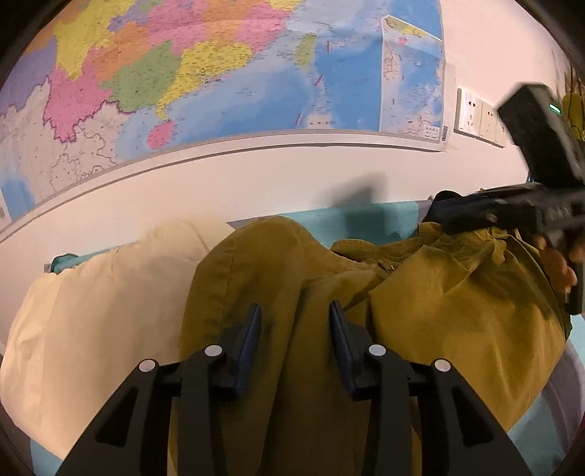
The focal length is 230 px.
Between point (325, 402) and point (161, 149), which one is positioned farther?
point (161, 149)

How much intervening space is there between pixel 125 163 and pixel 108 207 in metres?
0.08

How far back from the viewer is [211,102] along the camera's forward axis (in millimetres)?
193

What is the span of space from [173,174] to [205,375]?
0.801 ft

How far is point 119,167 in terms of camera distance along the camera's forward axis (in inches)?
8.03

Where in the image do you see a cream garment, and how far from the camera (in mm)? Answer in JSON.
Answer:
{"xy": [102, 293], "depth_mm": 133}

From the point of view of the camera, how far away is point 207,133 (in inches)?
8.42

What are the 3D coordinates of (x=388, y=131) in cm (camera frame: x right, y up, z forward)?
(12.8, 15.6, 25.2)

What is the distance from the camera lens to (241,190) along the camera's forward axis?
264mm

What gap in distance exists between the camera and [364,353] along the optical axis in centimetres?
7.5

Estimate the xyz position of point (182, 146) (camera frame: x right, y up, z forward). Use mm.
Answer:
(-126, 116, 215)

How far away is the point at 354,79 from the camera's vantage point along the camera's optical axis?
0.20 metres

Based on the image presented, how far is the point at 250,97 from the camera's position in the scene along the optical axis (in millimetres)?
199

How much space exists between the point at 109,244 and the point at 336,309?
0.34 meters

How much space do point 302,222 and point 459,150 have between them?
1.044 feet

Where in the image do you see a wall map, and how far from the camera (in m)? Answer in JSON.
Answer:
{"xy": [219, 73], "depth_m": 0.174}

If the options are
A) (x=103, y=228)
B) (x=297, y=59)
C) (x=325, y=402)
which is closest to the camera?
(x=325, y=402)

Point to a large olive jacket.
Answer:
(457, 311)

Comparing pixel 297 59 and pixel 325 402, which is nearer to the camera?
pixel 325 402

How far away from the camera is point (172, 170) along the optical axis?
22.9cm
